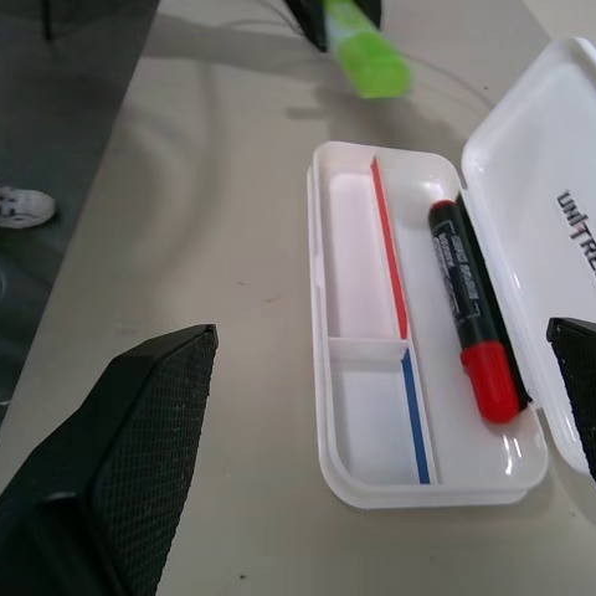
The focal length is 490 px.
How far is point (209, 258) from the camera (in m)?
0.244
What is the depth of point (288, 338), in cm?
22.3
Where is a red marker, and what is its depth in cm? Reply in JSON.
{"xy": [483, 356], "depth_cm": 21.4}
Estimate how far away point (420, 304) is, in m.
0.244
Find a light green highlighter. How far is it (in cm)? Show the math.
Pixel: (379, 73)
Endpoints: (341, 62), (380, 36)
Size in pixels = √((380 − 341)² + (62 − 36)²) = 47 px
Actual size ≈ 2.1 cm
Depth = focal length × actual size ÷ size in pixels = 490 × 2.1 ÷ 47 = 21.9 cm
